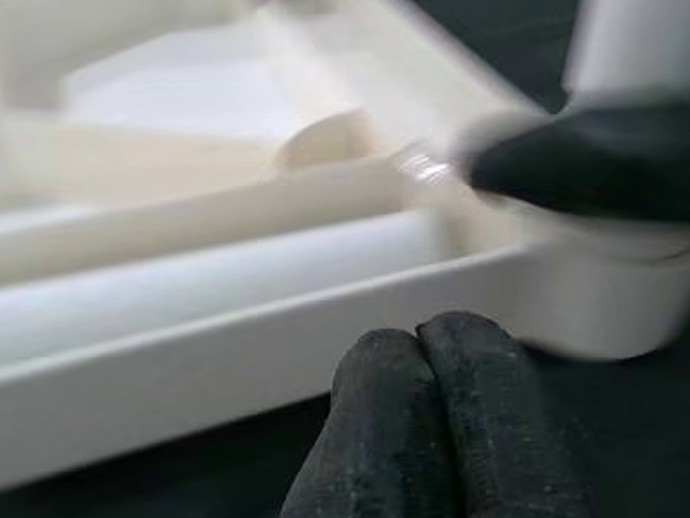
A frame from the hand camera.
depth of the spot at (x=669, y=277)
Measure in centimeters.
That's 19cm.
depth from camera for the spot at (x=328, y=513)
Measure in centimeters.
I'd estimate 6cm.
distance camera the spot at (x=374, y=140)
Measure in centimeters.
That's 24cm.
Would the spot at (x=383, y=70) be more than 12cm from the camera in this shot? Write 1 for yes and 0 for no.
1
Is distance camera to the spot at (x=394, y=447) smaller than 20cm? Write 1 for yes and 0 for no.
1
